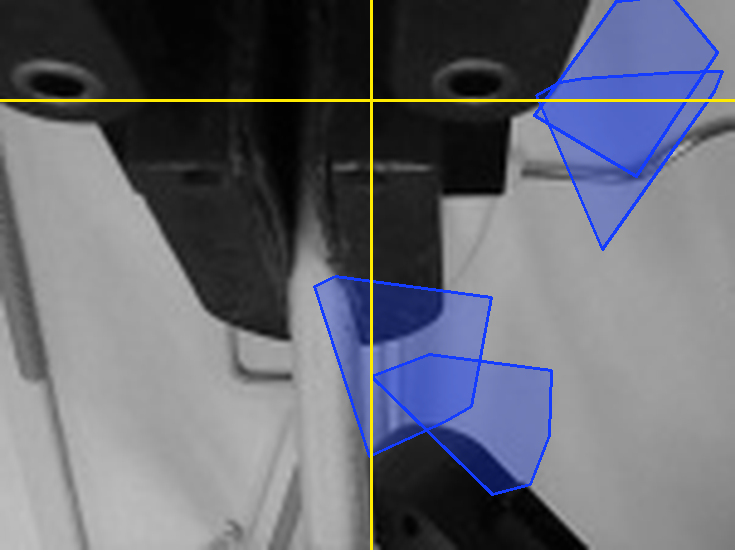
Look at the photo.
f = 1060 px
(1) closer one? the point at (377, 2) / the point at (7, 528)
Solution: point at (377, 2)
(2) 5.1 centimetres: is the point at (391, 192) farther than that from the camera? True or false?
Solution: true
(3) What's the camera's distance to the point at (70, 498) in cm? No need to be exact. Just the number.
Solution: 32
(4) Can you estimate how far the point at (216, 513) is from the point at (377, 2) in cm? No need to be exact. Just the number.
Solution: 27
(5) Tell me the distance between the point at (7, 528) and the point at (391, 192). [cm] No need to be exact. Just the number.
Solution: 29
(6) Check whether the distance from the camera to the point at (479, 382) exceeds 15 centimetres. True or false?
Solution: true
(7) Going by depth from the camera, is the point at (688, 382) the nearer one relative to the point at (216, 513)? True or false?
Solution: true
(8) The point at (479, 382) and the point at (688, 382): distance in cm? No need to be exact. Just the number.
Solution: 6
